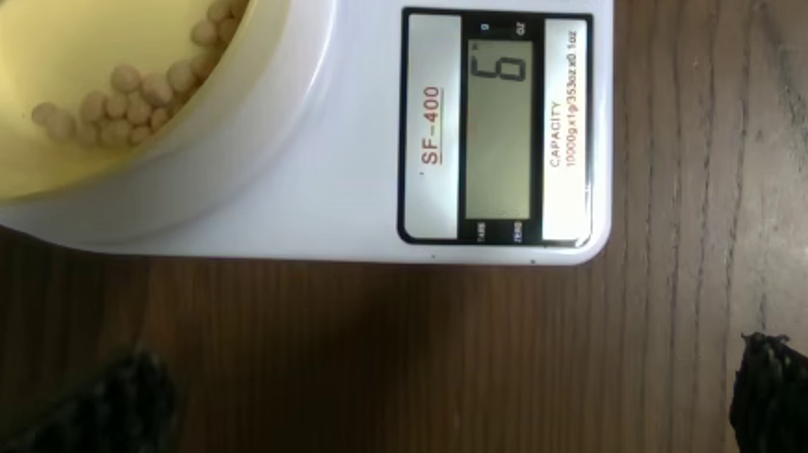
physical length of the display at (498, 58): 5.1 centimetres
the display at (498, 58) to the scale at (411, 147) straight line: 3.6 centimetres
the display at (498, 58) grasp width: 1.8 centimetres
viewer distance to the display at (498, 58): 17.6 centimetres
